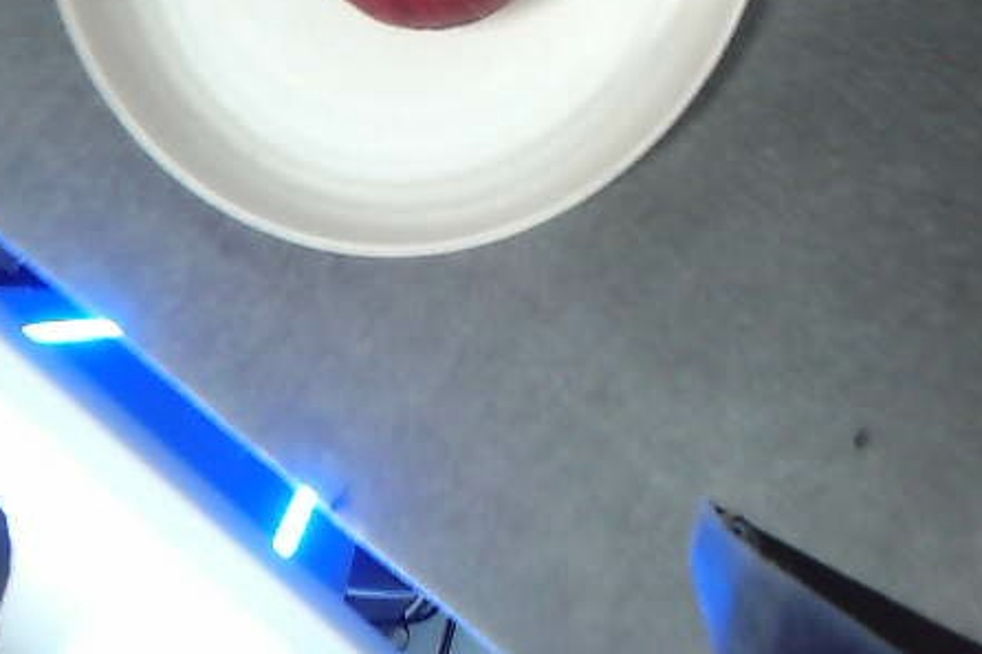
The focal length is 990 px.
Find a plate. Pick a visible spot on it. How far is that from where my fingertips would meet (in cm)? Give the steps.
Where the fingertips would meet: at (373, 525), depth ≈ 13.4 cm
Plate: at (348, 133), depth ≈ 30.2 cm
Forward = object depth - fingertip depth = 30.2 - 13.4 = 16.8 cm
Right of the fingertips ≈ -0.8 cm
Down from the fingertips ≈ -8.7 cm
Total distance = √(forward² + right² + down²) = √(16.8² + (-0.8)² + (-8.7)²) = 18.9 cm
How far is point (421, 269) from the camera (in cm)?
31.3
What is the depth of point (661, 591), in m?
0.317
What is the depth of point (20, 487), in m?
0.341
